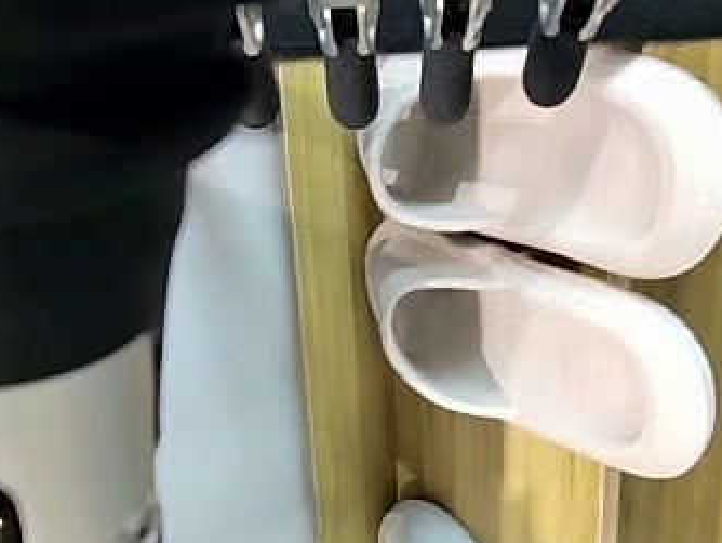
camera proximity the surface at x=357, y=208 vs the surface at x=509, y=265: the surface at x=509, y=265
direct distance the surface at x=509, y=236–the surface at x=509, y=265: 1.5cm
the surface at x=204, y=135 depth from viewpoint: 5.9cm
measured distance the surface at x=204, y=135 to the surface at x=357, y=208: 40.3cm
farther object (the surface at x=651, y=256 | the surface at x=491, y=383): the surface at x=491, y=383
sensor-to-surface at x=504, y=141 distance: 33.9cm
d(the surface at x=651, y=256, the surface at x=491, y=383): 12.3cm
